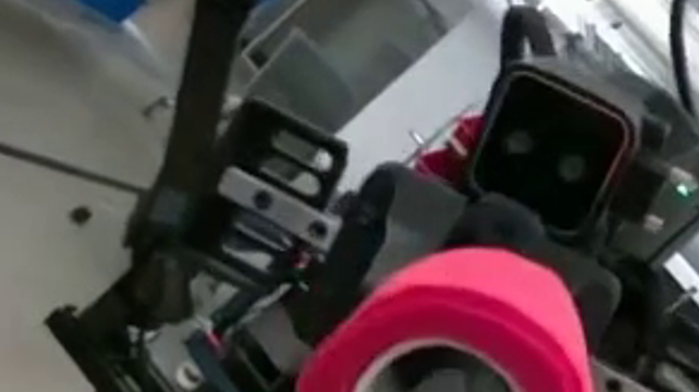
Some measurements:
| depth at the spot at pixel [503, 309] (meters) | 0.12 |
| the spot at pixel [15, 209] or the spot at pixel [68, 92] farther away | spot at pixel [68, 92] |
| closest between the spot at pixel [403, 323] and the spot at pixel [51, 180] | spot at pixel [403, 323] |
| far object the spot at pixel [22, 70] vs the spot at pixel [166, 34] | spot at pixel [166, 34] |
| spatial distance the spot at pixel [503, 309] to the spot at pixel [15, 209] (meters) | 2.88 |
